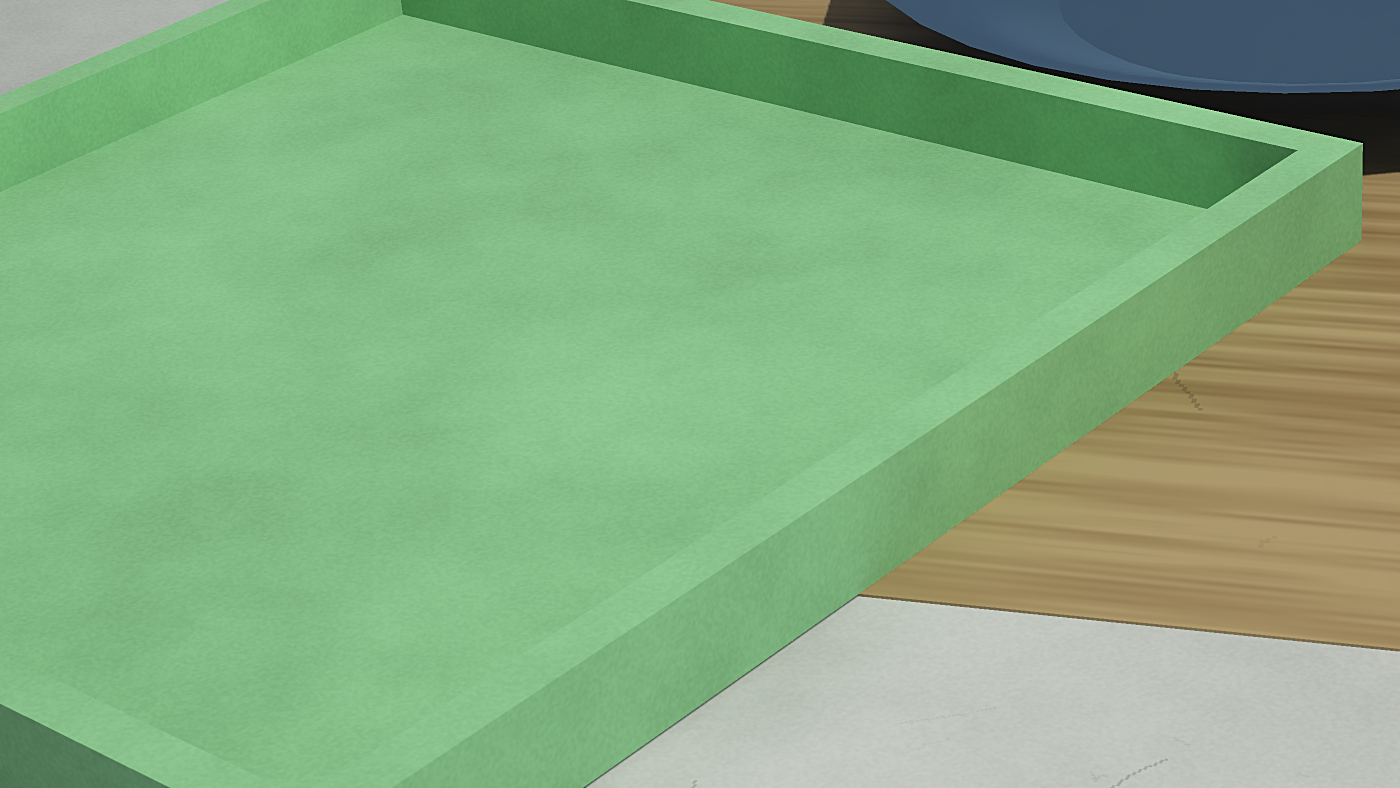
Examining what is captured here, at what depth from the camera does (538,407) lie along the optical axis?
480 mm

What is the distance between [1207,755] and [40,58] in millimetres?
351

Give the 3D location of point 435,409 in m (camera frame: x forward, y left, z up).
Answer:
(0.483, 0.041, -0.002)

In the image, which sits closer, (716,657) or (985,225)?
(716,657)

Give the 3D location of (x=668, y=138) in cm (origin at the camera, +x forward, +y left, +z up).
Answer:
(57.3, 0.6, 4.7)

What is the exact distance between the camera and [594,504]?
45.1 centimetres

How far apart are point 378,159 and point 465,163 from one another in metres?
0.017

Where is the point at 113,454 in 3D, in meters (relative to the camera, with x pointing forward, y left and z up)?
(0.478, 0.091, -0.009)

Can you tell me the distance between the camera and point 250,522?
1.494 ft

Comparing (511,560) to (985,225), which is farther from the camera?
(985,225)

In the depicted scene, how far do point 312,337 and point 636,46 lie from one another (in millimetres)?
121

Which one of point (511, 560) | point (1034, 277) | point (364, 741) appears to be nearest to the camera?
point (364, 741)

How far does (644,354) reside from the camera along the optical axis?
19.43 inches

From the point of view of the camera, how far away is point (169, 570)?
44.5cm

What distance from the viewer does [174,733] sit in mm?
406

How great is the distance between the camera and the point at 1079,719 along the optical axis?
0.397 metres

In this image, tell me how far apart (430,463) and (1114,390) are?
10.4 cm

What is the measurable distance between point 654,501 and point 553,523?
15mm

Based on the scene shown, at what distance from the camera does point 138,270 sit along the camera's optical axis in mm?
540

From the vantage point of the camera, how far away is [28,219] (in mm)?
564

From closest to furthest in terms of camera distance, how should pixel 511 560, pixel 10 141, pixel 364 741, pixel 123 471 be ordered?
1. pixel 364 741
2. pixel 511 560
3. pixel 123 471
4. pixel 10 141

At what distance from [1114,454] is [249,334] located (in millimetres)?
148
